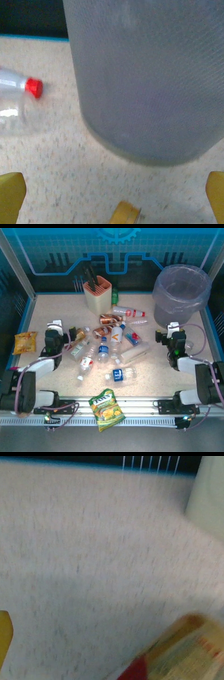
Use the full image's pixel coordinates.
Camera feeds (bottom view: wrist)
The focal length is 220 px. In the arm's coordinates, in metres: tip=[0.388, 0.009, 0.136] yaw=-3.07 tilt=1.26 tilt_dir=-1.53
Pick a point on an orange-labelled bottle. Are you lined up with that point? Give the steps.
Orange-labelled bottle: pixel (186, 651)
Where the gripper would land if lowered straight down: (111, 674)
Error right in the image: about 0.050 m
Error up in the image: about 0.012 m
Image right, in the arm's axes = (cos(yaw), sin(yaw)) = (cos(-3.07), sin(-3.07)) = (-0.997, -0.072)
Image up, in the arm's axes = (-sin(yaw), cos(yaw)) = (0.072, -0.997)
Move = error right * image right + error up * image up = 0.050 * (-0.997, -0.072) + 0.012 * (0.072, -0.997) = (-0.049, -0.016) m
New position = tip + move = (0.388, 0.009) + (-0.049, -0.016) = (0.339, -0.007) m
Length of the move = sqrt((-0.049)^2 + (-0.016)^2) = 0.052 m
Lined up (within 0.02 m)? 0.052 >= 0.02, so no
